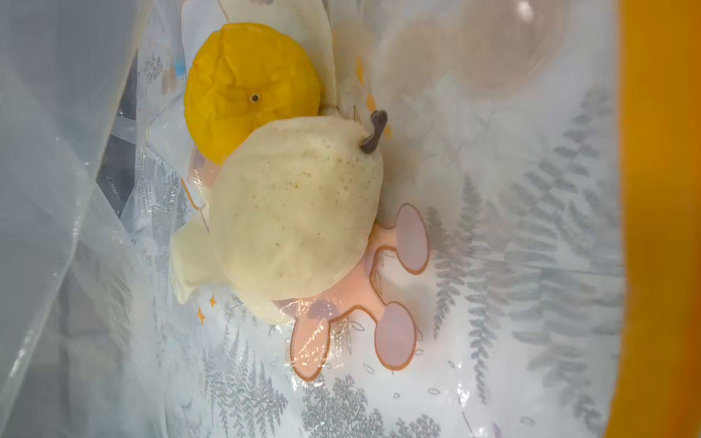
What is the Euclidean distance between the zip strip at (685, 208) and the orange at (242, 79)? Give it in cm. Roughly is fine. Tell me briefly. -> Around 17 centimeters, point to point.
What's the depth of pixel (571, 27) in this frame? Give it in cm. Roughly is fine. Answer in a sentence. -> The camera is 12 centimeters from pixel (571, 27).
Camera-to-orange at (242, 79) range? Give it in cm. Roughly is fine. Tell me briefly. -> Approximately 18 centimeters.
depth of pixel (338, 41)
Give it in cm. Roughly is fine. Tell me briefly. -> Approximately 20 centimeters.
